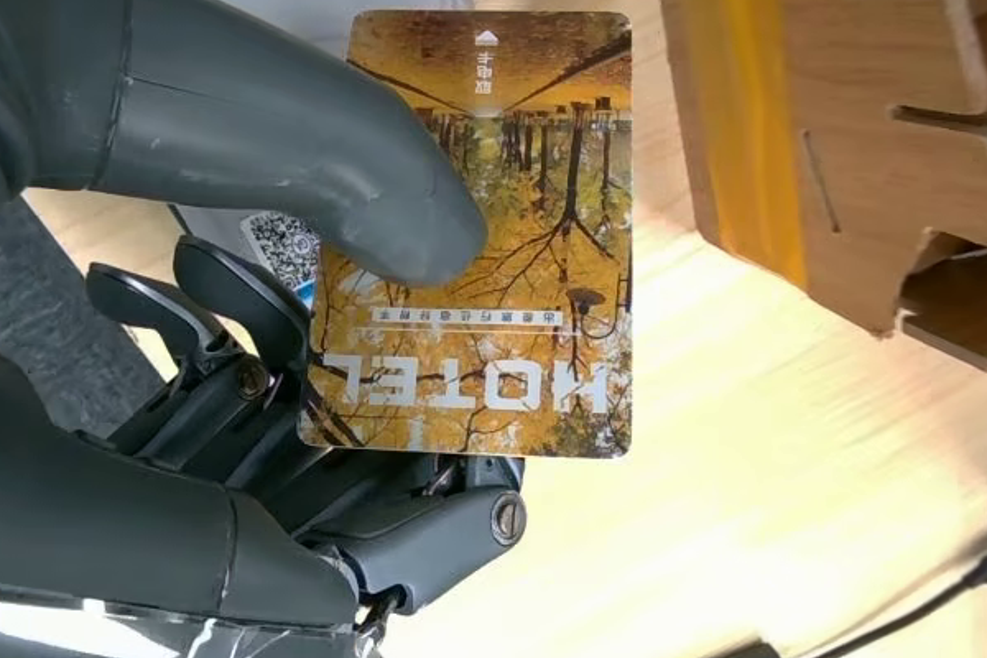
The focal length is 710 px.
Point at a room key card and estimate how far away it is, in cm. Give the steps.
Location: (479, 364)
Edge pixels: (465, 451), (472, 12)
Apparent size = √((472 − 465)² + (451 − 12)²) = 439 px
True size ≈ 8.0 cm
Depth = focal length × true size / apparent size = 710 × 8.0 / 439 = 12.9 cm
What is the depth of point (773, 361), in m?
0.300
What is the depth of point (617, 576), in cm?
32.2
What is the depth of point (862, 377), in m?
0.311
